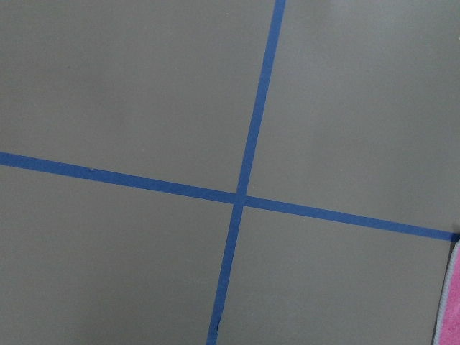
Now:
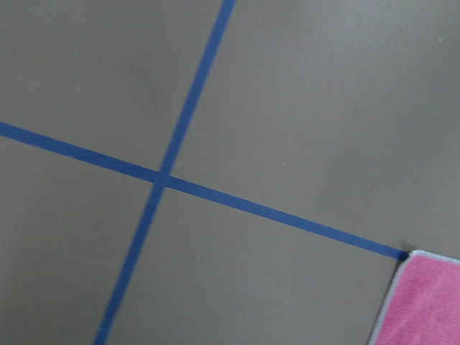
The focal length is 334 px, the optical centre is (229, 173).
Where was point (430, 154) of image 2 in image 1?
out of view
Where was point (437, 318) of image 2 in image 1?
out of view
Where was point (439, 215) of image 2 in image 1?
out of view
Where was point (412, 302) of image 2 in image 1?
out of view
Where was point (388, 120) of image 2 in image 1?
[457, 127]
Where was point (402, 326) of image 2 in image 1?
out of view
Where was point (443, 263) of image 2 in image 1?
out of view
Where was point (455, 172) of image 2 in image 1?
out of view
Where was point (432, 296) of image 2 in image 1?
out of view
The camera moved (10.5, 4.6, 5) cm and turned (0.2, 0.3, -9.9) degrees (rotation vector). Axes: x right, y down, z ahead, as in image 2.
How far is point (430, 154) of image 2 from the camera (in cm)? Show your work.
Match in image 1: out of view, so can't triangulate
Estimated depth ≈ 34.3 cm
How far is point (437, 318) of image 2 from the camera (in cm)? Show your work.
Match in image 1: out of view, so can't triangulate
Estimated depth ≈ 37.2 cm
